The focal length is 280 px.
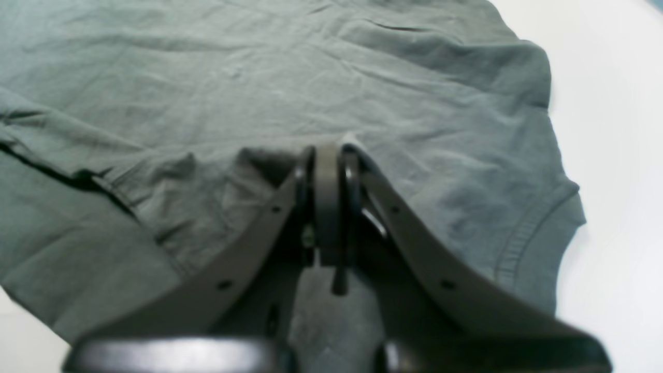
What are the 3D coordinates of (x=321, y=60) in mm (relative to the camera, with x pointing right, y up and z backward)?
(-8, 102, -229)

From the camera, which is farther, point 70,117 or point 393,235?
point 70,117

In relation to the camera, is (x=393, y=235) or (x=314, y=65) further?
(x=314, y=65)

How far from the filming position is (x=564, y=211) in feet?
0.585

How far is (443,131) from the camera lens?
0.670 feet

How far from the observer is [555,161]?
0.641 feet

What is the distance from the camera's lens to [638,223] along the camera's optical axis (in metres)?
0.181

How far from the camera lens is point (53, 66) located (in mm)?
211

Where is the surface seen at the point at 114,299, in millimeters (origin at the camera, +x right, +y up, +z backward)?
(-116, -60, -150)

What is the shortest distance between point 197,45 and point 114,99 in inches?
2.95

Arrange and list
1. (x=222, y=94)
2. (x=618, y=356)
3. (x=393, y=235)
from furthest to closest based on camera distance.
1. (x=222, y=94)
2. (x=618, y=356)
3. (x=393, y=235)

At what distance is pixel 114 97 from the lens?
0.203 meters

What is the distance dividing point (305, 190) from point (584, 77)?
274 millimetres

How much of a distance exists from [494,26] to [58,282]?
0.360 meters

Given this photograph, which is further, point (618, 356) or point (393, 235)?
point (618, 356)

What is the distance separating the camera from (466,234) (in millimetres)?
172

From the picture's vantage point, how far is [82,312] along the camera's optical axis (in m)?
0.146

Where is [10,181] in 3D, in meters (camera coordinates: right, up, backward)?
(-0.199, 0.003, -0.171)

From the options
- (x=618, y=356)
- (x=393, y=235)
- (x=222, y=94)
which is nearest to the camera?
(x=393, y=235)

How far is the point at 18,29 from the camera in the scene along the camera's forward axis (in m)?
0.224

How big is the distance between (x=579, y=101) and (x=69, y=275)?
14.35 inches

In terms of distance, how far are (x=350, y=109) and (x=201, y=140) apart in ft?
0.350

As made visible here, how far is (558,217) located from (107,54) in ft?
1.123
